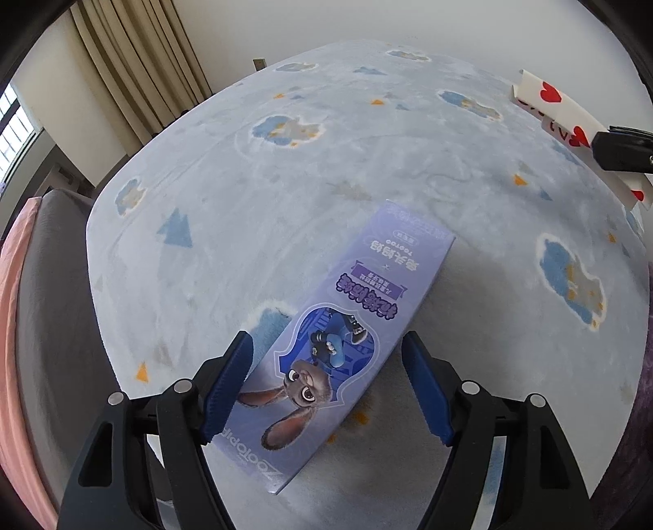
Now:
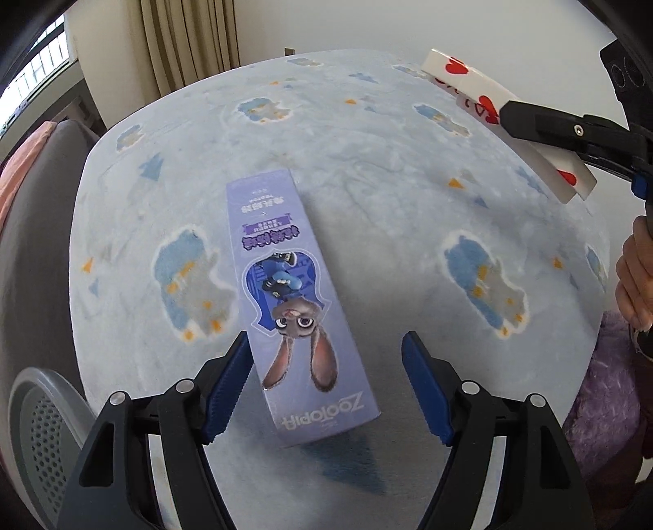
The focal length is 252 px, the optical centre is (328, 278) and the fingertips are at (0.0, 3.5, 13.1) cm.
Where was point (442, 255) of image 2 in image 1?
[539, 267]
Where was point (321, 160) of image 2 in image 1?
[390, 182]
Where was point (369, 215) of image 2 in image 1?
[469, 241]
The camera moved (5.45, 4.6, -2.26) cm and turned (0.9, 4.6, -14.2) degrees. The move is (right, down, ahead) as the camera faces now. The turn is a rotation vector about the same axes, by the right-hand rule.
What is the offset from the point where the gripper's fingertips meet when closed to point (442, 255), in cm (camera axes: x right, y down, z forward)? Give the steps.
Same point in image 1: (539, 267)
Lens distortion: too large to triangulate
Depth ≈ 16.4 cm
Right of the camera ≈ 8.1 cm
Down from the camera ≈ -1.6 cm
Offset = (right, down, depth) − fingertips = (8.1, -1.6, 16.4) − (0.0, 3.5, 13.1) = (8.1, -5.1, 3.3) cm
Between the fingers? no
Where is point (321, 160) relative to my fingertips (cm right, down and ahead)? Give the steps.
Same point in image 1: (390, 182)
Lens distortion: too large to triangulate
Depth ≈ 20.1 cm
Right of the camera ≈ -0.6 cm
Down from the camera ≈ -10.2 cm
Offset = (right, down, depth) − fingertips = (-0.6, -10.2, 20.1) − (0.0, 3.5, 13.1) = (-0.6, -13.7, 7.0) cm
Between the fingers? no
